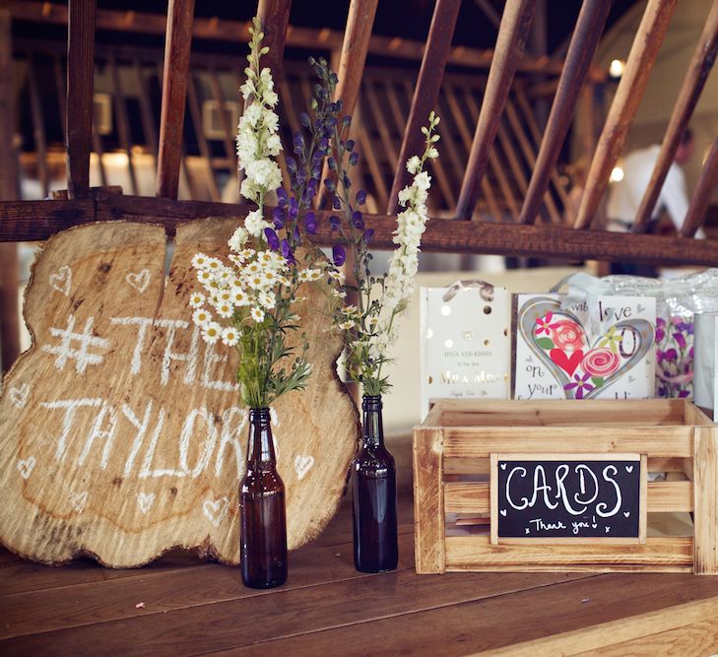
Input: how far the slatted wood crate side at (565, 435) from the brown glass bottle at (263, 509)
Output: It comes to 40 cm.
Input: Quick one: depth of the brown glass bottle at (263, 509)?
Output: Its depth is about 147 cm.
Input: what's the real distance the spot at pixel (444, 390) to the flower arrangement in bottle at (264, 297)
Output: It's about 41 cm.
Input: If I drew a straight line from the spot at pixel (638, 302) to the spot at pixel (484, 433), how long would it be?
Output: They're about 39 cm apart.
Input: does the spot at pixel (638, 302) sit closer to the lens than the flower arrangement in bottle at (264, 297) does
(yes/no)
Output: No.
